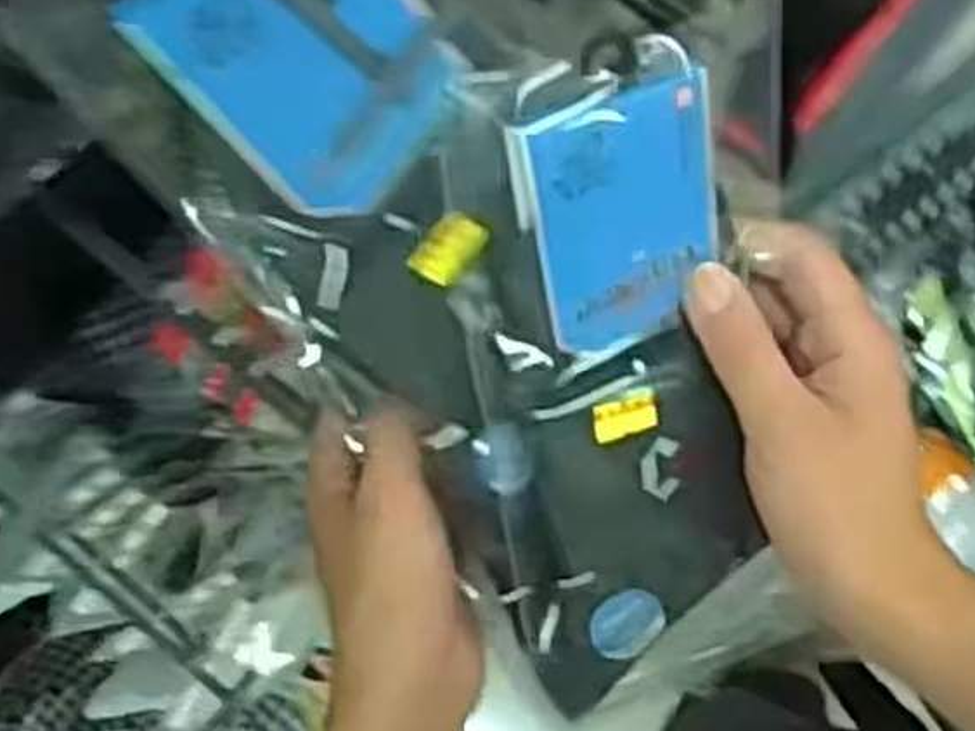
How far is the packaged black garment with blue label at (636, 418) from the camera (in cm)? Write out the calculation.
Endpoints: (530, 71), (599, 705)
Real size ~ 21.1 cm
Size in the image = sqrt((599 - 530)**2 + (705 - 71)**2) = 638 px
Focal length ~ 1360 px
Depth = focal length * real size / size in the image = 1360 * 21.1 / 638 = 45.0 cm
